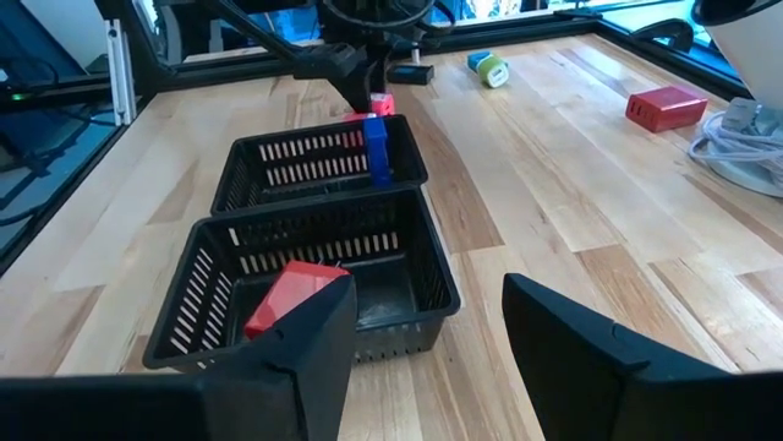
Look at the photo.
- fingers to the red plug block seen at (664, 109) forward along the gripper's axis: 0.306 m
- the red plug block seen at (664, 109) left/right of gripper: right
